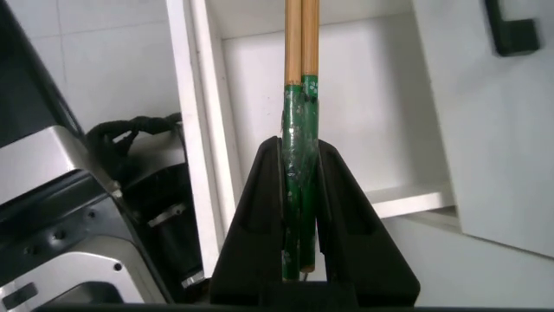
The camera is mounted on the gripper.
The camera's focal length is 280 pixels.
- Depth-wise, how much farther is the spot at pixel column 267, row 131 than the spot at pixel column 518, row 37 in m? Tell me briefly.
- About 0.276m further away.
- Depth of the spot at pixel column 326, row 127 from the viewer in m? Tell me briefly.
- The spot at pixel column 326, row 127 sits about 0.443m away.
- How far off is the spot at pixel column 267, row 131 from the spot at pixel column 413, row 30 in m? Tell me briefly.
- I get 0.292m.
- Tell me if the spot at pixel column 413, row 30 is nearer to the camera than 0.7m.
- yes
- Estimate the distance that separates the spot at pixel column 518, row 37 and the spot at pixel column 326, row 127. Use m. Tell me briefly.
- Somewhere around 0.284m.
